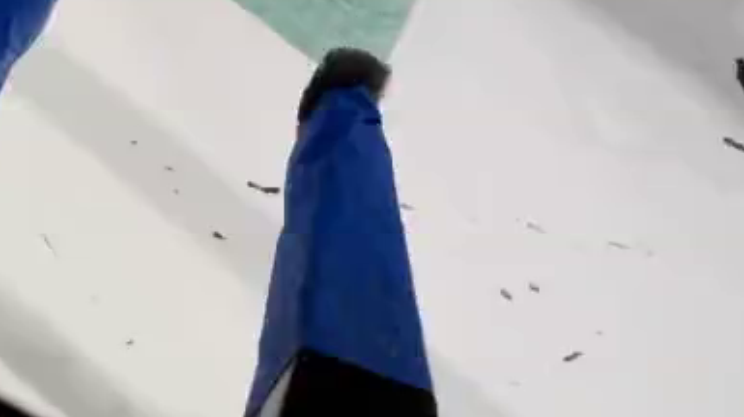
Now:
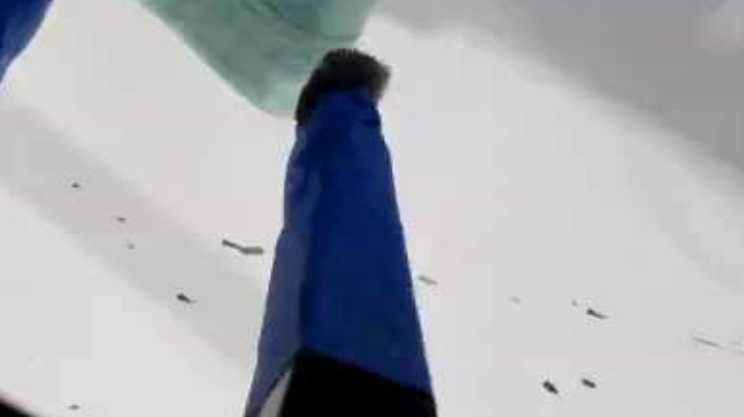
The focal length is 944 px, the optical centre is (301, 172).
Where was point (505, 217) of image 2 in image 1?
[463, 145]
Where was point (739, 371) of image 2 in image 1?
[647, 269]
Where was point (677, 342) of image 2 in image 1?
[599, 246]
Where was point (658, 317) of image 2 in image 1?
[582, 225]
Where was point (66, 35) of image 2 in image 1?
[127, 9]
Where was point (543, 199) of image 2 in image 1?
[491, 128]
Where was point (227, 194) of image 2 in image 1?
[251, 139]
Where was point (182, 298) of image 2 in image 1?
[217, 235]
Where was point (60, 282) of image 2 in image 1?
[116, 228]
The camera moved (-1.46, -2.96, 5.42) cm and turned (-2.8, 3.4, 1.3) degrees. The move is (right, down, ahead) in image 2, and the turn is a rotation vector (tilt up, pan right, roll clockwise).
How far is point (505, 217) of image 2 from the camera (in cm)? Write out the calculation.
Same point in image 1: (463, 145)
Lens distortion: small
Corrected for the turn = (463, 145) rotated by (2.8, -3.4, -1.3) degrees = (405, 96)
Shift in y = 96 - 217 = -121 px
Pixels from centre = 96 - 172 = -76 px
Depth = (focal length * move down - pixels from centre * move ahead) / shift = (944 * (-2.96) - (-76) * 5.42) / (-121) = (-2794.24 - (-411.92)) / (-121) = -2382.32 / (-121) = 19.7 cm
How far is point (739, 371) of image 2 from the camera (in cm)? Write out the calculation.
Same point in image 1: (647, 269)
Lens distortion: small
Corrected for the turn = (647, 269) rotated by (2.8, -3.4, -1.3) degrees = (585, 214)
Shift in y = 214 - 371 = -157 px
Pixels from centre = 214 - 172 = 42 px
Depth = (focal length * move down - pixels from centre * move ahead) / shift = (944 * (-2.96) - 42 * 5.42) / (-157) = (-2794.24 - 227.64) / (-157) = -3021.88 / (-157) = 19.2 cm
